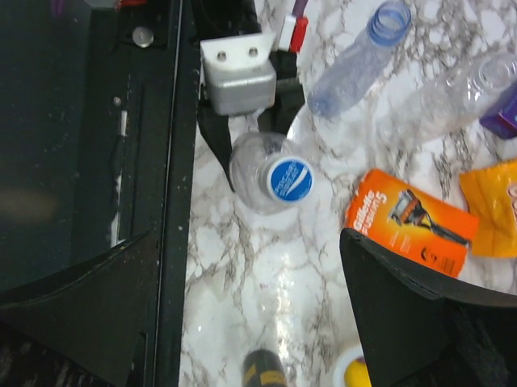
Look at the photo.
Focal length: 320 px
**Question:** State the position of the orange pouch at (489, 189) relative to the fingertips of the gripper as x, y, z values in centimeters, with the camera axes being x forward, y left, z up.
**Answer:** (28.1, -31.9, 2.8)

